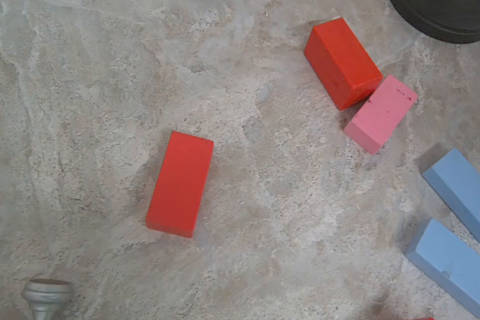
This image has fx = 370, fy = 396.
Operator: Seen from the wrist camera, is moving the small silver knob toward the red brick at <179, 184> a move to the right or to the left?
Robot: right
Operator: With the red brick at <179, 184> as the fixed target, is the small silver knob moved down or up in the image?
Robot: up
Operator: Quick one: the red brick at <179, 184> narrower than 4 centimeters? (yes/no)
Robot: yes
